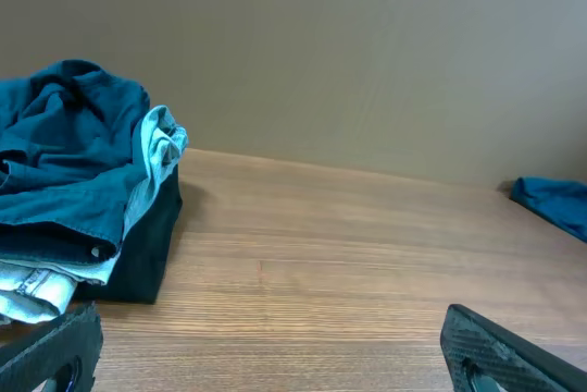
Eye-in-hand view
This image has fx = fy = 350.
How far is the cloth at column 28, row 136 beyond where the jaws currently end, along the gripper axis?
Answer: around 21.4 cm
In this wrist-cam shot, is the cloth at column 28, row 136 on the left or the right side of the fingers?
Answer: left
